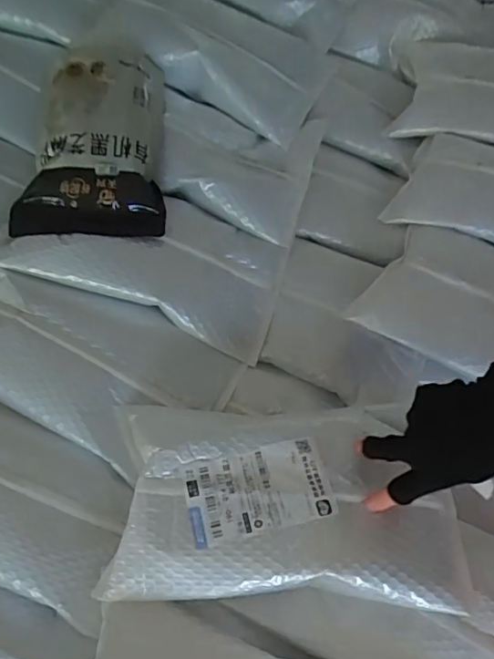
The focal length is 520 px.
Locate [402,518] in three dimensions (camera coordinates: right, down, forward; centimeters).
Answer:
(14.3, 17.3, 47.5)

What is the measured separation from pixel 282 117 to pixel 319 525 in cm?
50.1

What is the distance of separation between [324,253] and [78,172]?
0.995 ft

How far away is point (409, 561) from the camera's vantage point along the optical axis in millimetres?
452

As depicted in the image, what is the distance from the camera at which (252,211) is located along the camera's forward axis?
0.63 m

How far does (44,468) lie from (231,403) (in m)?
0.20

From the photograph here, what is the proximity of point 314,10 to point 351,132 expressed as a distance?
0.19 metres

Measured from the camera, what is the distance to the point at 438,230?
642 mm

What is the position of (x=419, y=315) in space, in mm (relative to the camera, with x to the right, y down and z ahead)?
(192, -15, 583)

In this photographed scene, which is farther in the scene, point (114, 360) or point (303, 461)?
point (114, 360)

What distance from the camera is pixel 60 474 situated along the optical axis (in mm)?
501

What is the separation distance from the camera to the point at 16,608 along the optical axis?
1.525ft

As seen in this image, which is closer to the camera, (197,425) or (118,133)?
(197,425)

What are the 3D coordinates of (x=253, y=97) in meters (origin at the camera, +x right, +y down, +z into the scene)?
(0.009, -0.298, 0.684)

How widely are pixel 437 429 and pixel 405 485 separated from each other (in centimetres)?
5.5

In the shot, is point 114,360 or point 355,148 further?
point 355,148

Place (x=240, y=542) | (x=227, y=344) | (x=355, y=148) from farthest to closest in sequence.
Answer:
(x=355, y=148), (x=227, y=344), (x=240, y=542)

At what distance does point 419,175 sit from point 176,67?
33.5 centimetres

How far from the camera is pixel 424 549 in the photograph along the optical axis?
0.47 meters

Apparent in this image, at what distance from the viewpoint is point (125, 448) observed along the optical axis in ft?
1.68

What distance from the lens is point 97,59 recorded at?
626 mm

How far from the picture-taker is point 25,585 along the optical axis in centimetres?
45.1

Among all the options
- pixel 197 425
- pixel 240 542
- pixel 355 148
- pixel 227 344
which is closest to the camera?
pixel 240 542
